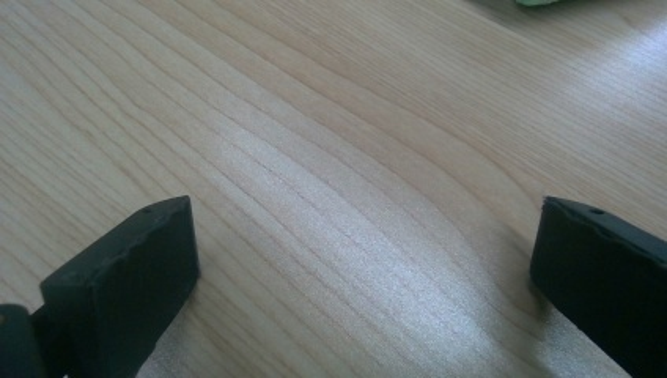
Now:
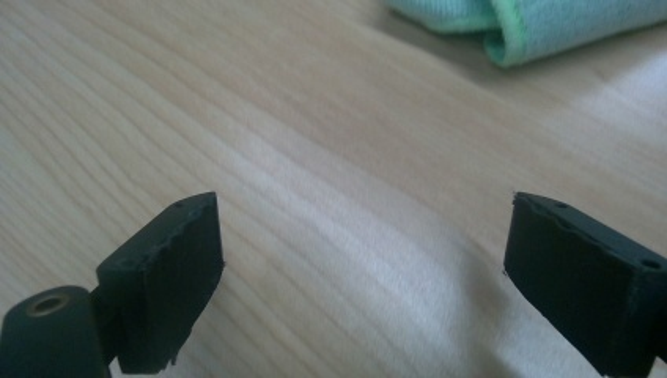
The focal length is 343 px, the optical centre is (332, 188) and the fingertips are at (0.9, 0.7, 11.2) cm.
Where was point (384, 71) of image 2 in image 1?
[407, 9]
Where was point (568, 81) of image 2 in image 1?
[596, 25]
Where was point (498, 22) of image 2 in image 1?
out of view
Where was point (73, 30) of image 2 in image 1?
out of view
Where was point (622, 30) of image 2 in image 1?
out of view
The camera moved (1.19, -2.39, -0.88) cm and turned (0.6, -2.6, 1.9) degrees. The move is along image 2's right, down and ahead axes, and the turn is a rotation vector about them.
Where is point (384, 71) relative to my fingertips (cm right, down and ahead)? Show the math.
Same point in image 1: (407, 9)
Lens distortion: small
With the camera's turn undone = (407, 9) rotated by (-0.6, 2.6, -1.9) degrees = (417, 9)
Parallax in y = 9 - 71 = -62 px
Pixels from centre = 9 - 188 = -179 px
Depth = (focal length · move down - pixels from centre · move ahead) / parallax = (343 · (-2.39) - (-179) · (-0.88)) / (-62) = (-819.77 - 157.52) / (-62) = -977.29 / (-62) = 15.8 cm
Right of the camera = (x - centre x) · depth / focal length = (384 - 332) · 15.8 / 343 = 2.4 cm
Down from the camera = (y - centre y) · depth / focal length = (71 - 188) · 15.8 / 343 = -5.4 cm
Offset = (right, down, depth) - fingertips = (2.4, -5.4, 15.8) - (0.9, 0.7, 11.2) = (1.5, -6.1, 4.6) cm
Between the fingers? no
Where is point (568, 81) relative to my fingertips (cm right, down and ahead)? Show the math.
Same point in image 1: (596, 25)
Lens distortion: small
With the camera's turn undone = (596, 25) rotated by (-0.6, 2.6, -1.9) degrees = (614, 14)
Parallax in y = 14 - 81 = -67 px
Pixels from centre = 14 - 188 = -174 px
Depth = (focal length · move down - pixels from centre · move ahead) / parallax = (343 · (-2.39) - (-174) · (-0.88)) / (-67) = (-819.77 - 153.12) / (-67) = -972.89 / (-67) = 14.5 cm
Right of the camera = (x - centre x) · depth / focal length = (568 - 332) · 14.5 / 343 = 10.0 cm
Down from the camera = (y - centre y) · depth / focal length = (81 - 188) · 14.5 / 343 = -4.5 cm
Offset = (right, down, depth) - fingertips = (10.0, -4.5, 14.5) - (0.9, 0.7, 11.2) = (9.1, -5.2, 3.3) cm
Between the fingers? no
